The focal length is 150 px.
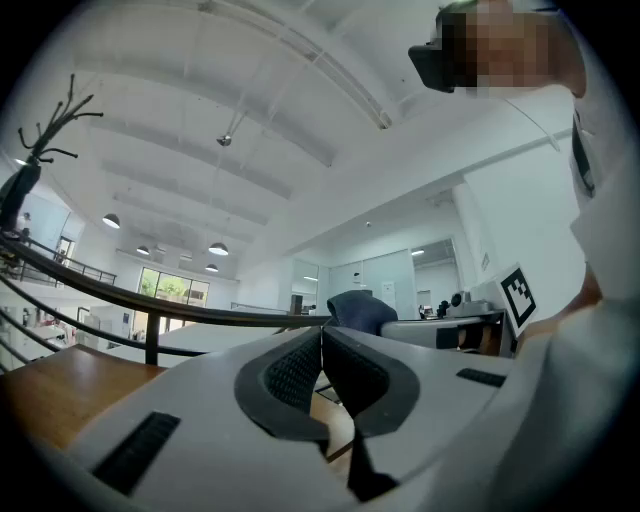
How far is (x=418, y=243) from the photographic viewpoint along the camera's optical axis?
372.4 centimetres

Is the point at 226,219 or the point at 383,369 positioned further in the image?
the point at 226,219

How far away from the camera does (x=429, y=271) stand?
447.4 cm

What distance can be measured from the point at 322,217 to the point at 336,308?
2.993 metres

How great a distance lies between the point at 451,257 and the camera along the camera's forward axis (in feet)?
13.142

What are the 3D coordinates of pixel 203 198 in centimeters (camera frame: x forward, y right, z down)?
(399.0, -386.4, -187.6)

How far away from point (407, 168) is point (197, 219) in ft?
22.042

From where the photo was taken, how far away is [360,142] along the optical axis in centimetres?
270.4

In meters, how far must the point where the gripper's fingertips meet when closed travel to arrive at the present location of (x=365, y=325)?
0.053

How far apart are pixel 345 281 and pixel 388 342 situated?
524.9 cm

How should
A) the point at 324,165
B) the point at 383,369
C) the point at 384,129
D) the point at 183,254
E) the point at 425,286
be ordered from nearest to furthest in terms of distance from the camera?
the point at 383,369, the point at 384,129, the point at 324,165, the point at 425,286, the point at 183,254

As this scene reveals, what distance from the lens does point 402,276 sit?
385.9 centimetres

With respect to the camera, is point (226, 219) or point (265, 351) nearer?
point (265, 351)

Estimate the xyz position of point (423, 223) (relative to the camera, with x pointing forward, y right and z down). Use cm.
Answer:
(371.8, 281.5, -91.3)

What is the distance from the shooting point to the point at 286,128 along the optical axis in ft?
7.999

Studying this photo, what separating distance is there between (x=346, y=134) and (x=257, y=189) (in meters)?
2.862

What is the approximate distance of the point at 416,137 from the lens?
177.8cm

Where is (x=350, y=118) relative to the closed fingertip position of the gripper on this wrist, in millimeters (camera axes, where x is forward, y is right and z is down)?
(2115, 514, -2635)

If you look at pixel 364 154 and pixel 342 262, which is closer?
pixel 364 154

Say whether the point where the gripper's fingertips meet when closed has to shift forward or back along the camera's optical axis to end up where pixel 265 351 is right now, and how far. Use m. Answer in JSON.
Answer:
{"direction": "back", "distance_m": 0.040}

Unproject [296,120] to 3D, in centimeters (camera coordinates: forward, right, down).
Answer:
(230.2, -50.0, -260.8)

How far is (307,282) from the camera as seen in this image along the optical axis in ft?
17.373

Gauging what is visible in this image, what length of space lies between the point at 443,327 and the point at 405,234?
180.36 inches

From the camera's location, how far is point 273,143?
2.771 metres

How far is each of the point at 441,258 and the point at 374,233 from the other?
2.456 metres

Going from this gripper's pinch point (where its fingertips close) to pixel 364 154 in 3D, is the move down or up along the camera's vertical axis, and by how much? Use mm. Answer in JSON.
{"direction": "up", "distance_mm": 2041}

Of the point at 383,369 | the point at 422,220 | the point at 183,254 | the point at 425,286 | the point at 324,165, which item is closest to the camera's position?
the point at 383,369
